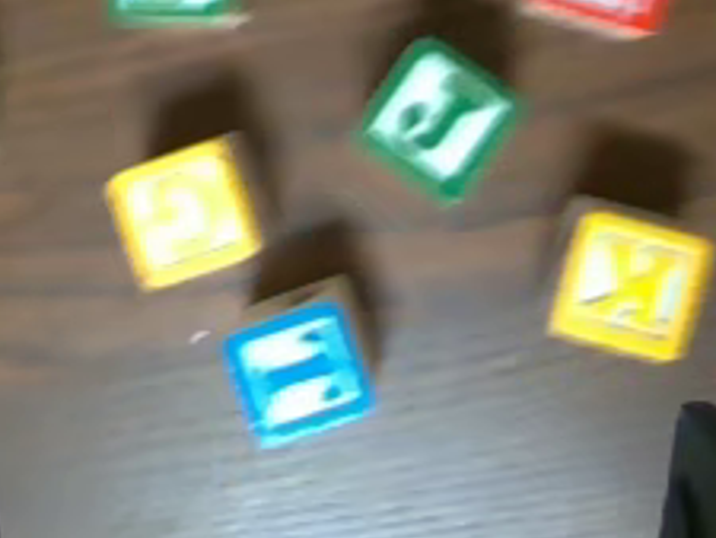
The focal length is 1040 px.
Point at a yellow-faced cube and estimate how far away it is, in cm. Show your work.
Position in the image: (179, 205)
Opposite edges: (123, 235), (247, 194)
Span in the image = √((247 − 123)² + (235 − 194)²) = 131 px
Actual span ≈ 3.3 cm
Distance = focal length × actual span / span in the image = 1040 × 3.3 / 131 = 26.2 cm
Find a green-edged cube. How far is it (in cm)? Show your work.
Position in the image: (443, 113)
Opposite edges: (386, 83), (493, 158)
Span in the image = √((493 − 386)² + (158 − 83)²) = 131 px
Actual span ≈ 3.1 cm
Distance = focal length × actual span / span in the image = 1040 × 3.1 / 131 = 24.6 cm
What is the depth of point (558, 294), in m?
0.25
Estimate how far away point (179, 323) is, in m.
0.29
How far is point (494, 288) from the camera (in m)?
0.28
